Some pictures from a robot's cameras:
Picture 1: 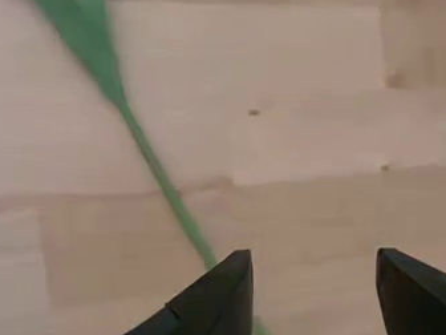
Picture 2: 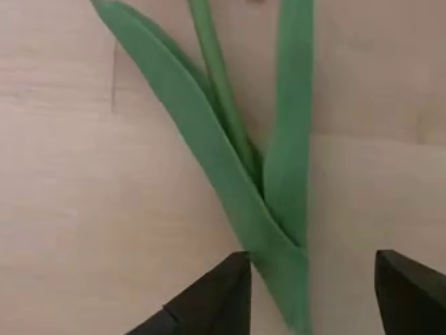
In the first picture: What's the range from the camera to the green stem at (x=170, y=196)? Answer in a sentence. It's 21.7 centimetres away.
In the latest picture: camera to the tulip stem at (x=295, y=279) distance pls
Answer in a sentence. The depth is 11.6 centimetres.
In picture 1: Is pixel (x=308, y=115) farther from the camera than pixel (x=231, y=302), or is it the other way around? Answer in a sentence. Pixel (x=308, y=115) is deeper.
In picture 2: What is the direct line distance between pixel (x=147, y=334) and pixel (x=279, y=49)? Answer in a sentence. They're about 7.8 centimetres apart.
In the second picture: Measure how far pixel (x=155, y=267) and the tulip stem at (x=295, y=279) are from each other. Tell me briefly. Straight line: 3.9 centimetres.
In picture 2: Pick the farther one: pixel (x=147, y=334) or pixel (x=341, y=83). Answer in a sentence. That would be pixel (x=341, y=83).
